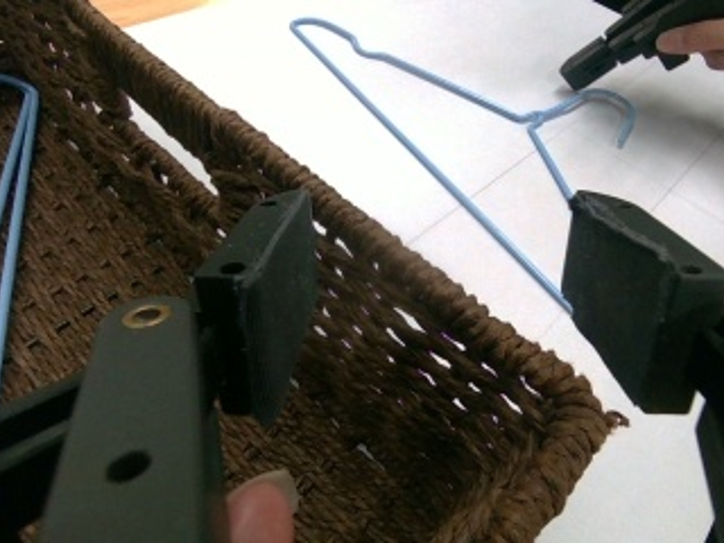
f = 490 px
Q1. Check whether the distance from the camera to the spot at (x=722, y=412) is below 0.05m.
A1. No

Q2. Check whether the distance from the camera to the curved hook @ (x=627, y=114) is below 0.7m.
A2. Yes

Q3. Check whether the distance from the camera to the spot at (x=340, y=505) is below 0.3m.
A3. Yes

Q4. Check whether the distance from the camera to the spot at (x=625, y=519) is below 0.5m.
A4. Yes

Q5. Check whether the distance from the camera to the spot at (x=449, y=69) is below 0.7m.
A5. Yes

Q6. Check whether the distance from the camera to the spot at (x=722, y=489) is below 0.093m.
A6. Yes

